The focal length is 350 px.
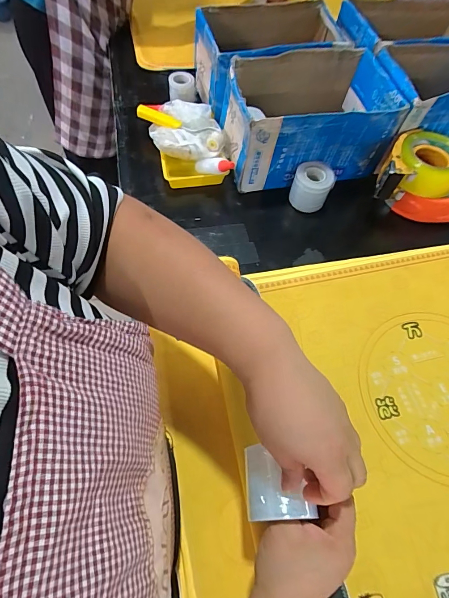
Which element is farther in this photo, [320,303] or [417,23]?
[417,23]

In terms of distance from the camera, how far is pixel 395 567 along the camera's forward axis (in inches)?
15.62

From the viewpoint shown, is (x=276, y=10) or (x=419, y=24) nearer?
(x=276, y=10)

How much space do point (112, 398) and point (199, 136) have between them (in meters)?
0.566

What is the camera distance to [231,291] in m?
0.291

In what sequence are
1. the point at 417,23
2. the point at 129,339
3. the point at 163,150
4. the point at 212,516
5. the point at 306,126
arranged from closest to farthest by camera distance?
the point at 129,339 < the point at 212,516 < the point at 306,126 < the point at 163,150 < the point at 417,23

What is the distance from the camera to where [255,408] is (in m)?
0.275

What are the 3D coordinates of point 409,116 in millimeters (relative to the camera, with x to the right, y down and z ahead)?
(315, -311, 593)

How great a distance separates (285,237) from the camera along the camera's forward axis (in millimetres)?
658

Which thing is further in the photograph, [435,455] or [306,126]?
[306,126]

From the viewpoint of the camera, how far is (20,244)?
0.729 feet

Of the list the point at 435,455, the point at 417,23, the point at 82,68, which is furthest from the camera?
the point at 82,68

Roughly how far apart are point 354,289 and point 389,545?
34.2 cm

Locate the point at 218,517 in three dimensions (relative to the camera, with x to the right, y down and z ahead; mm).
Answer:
(-8, 257, 409)

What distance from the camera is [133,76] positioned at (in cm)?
80.2

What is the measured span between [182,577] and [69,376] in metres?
0.325

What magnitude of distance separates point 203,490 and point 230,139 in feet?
1.864

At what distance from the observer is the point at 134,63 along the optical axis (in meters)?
0.819

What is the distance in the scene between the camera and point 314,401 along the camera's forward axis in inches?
10.51

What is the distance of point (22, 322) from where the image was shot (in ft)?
0.577

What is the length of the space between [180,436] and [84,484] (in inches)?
10.79

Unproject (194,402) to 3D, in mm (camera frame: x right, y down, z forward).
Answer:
(-39, 136, 458)

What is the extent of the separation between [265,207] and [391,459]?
1.473 feet
